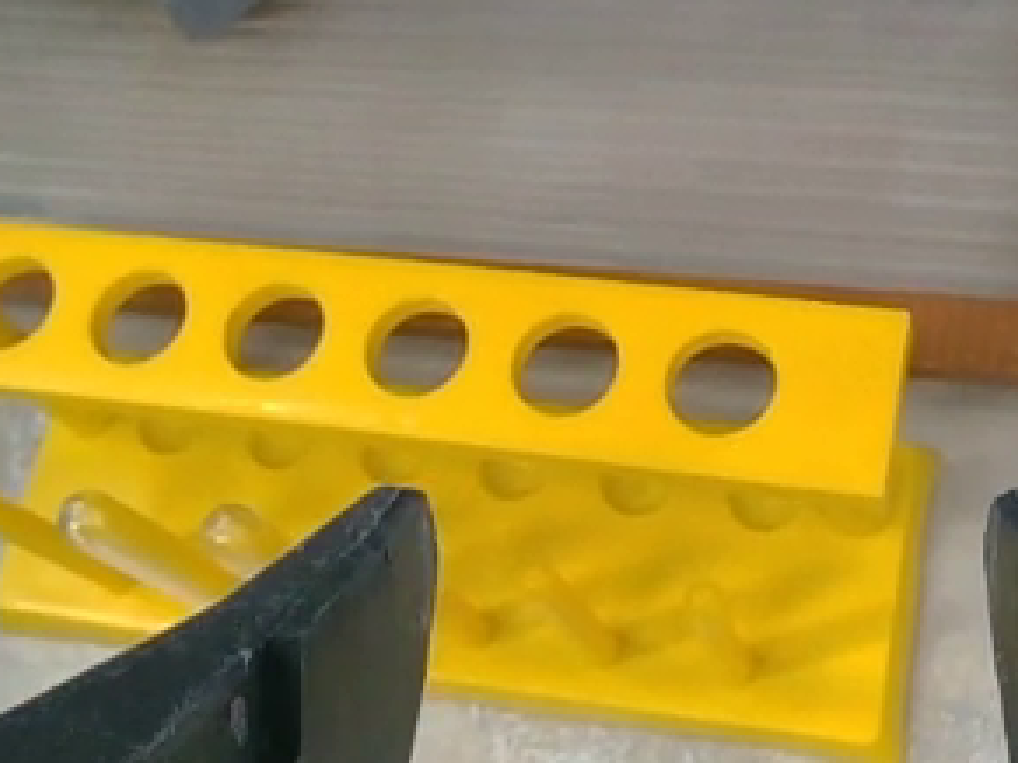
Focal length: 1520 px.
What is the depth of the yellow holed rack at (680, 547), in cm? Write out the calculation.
Physical size: about 22.9 cm
Opposite edges: (44, 441), (917, 541)
Size in pixels = sqrt((917 - 44)^2 + (541 - 441)^2) = 879 px
Depth = focal length * physical size / size in pixels = 1520 * 22.9 / 879 = 39.6 cm
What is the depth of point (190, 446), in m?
0.391
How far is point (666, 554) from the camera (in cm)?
36.3
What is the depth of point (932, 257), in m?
0.400
